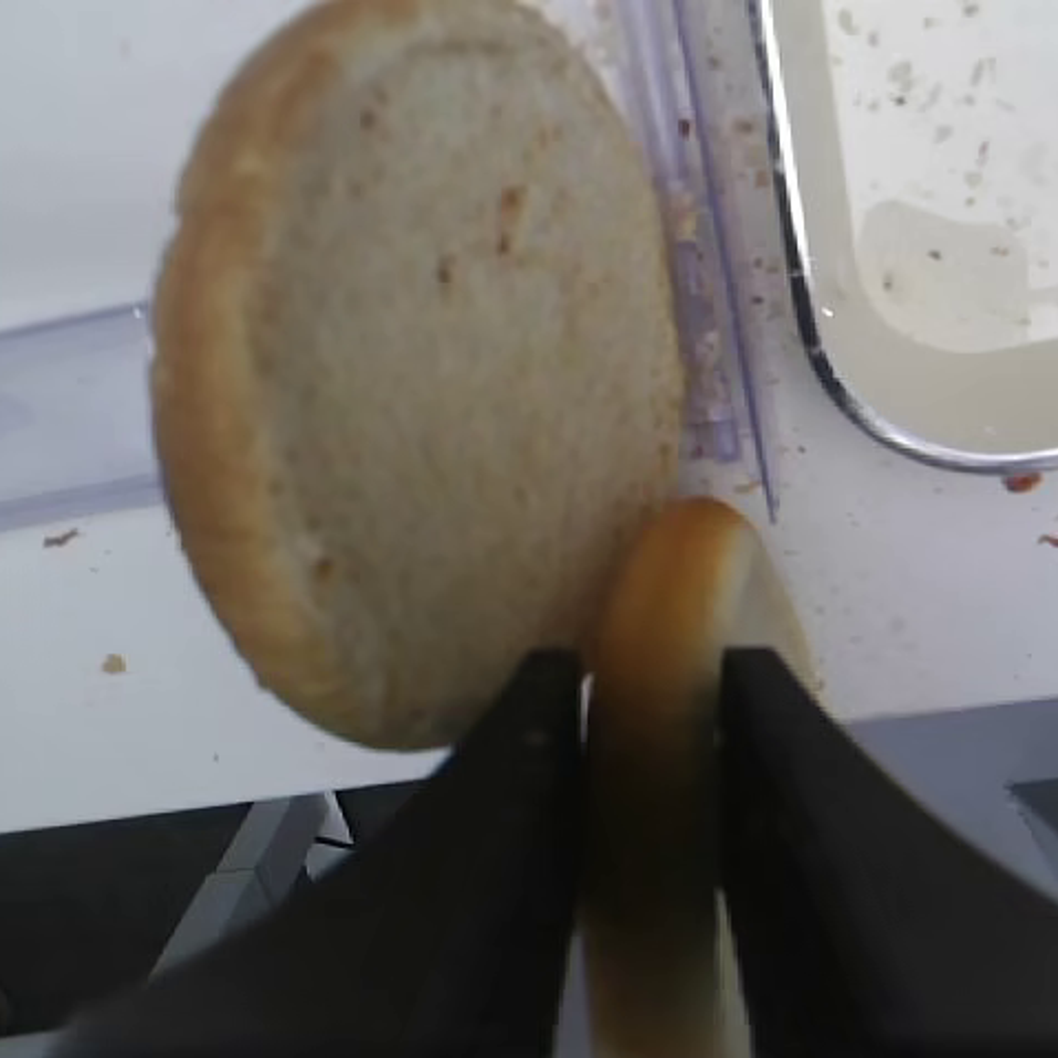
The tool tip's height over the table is 7 centimeters.
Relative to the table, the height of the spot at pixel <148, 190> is 0 centimeters.
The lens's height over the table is 17 centimeters.
